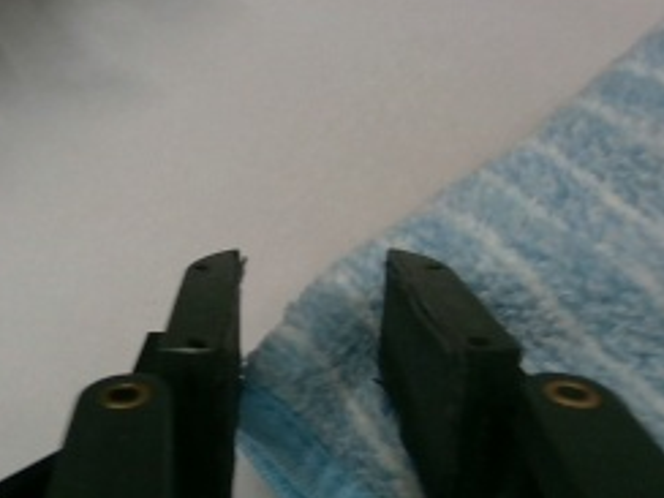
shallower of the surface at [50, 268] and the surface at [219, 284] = surface at [219, 284]
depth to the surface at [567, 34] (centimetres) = 18.1
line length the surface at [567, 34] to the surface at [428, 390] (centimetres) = 14.2
